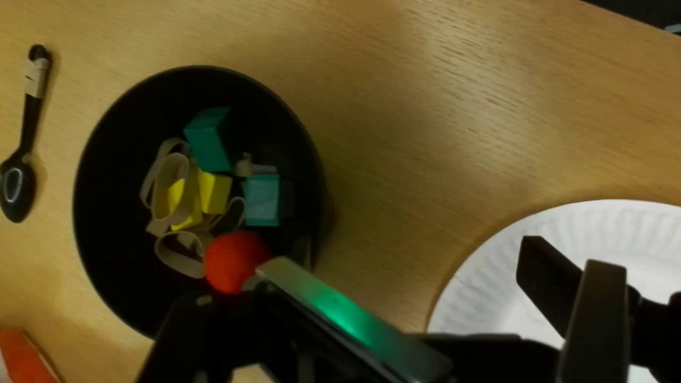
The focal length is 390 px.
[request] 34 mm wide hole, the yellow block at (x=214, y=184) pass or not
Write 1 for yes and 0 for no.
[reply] 1
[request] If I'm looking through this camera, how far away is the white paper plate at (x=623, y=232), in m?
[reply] Roughly 0.235 m
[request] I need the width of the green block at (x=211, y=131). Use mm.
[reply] Roughly 33 mm
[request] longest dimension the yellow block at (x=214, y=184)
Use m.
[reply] Roughly 0.028 m
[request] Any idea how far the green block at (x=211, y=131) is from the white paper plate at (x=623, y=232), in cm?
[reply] Roughly 26.3 cm
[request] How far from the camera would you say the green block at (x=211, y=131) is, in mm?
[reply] Roughly 255 mm
